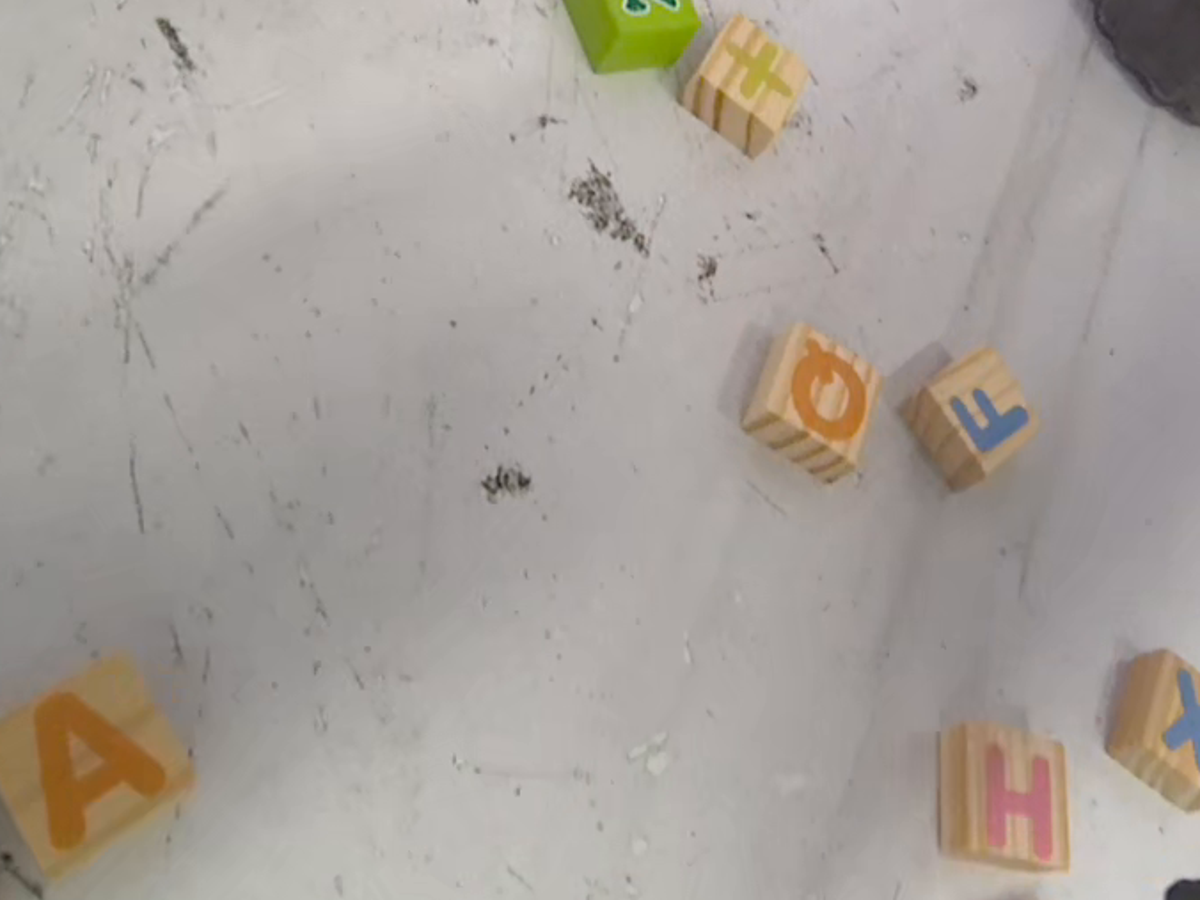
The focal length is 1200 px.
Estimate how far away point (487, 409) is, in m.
0.298
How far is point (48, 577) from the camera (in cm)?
24.6
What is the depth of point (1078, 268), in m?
0.404
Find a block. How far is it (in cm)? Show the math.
Location: (77, 764)
Opposite edges: (43, 693), (126, 834)
Size in the image = √((126 − 43)² + (834 − 693)²) = 164 px
Physical size ≈ 2.9 cm
Depth = focal length × physical size ÷ size in the image = 1200 × 2.9 ÷ 164 = 21.2 cm
